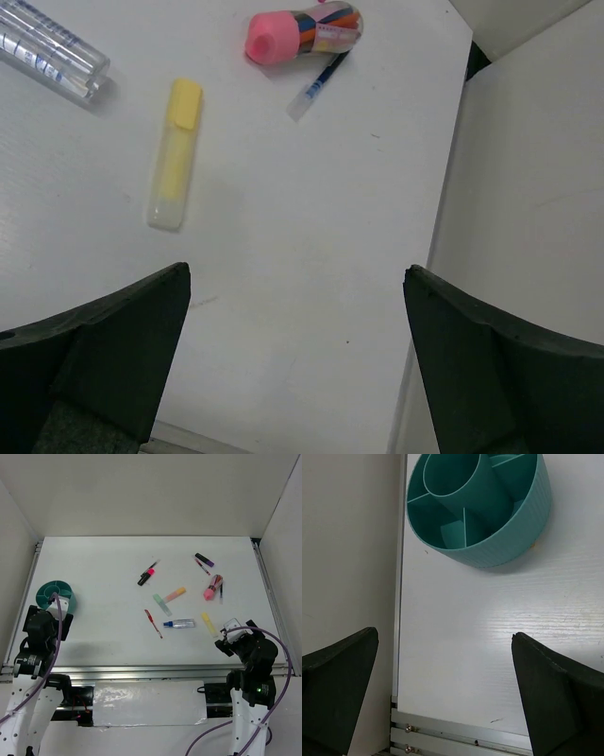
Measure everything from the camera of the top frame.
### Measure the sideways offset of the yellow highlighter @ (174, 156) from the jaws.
93 mm to the left

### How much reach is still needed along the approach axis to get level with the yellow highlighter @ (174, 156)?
128 mm

